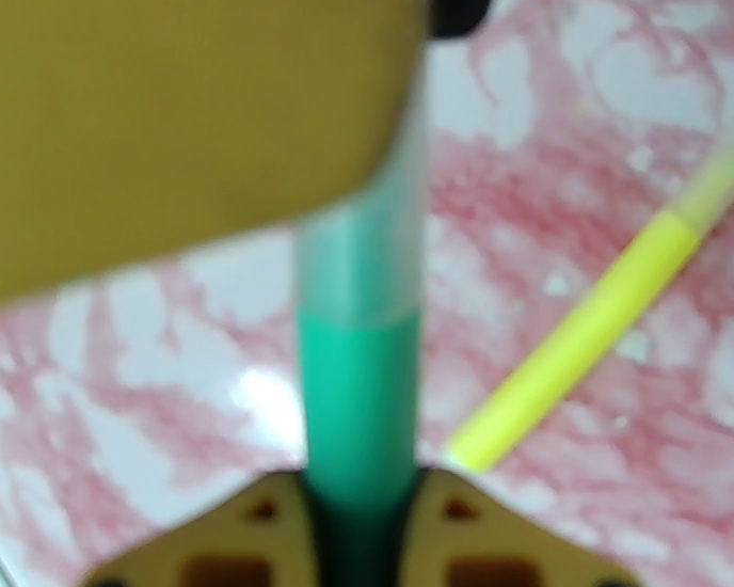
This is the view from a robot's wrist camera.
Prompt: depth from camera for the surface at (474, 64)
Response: 22.1 cm

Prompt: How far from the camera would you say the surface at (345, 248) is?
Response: 7.2 cm

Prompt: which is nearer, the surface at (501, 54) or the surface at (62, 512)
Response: the surface at (501, 54)

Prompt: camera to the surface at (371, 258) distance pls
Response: 7.2 cm

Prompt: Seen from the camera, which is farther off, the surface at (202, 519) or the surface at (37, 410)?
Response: the surface at (37, 410)

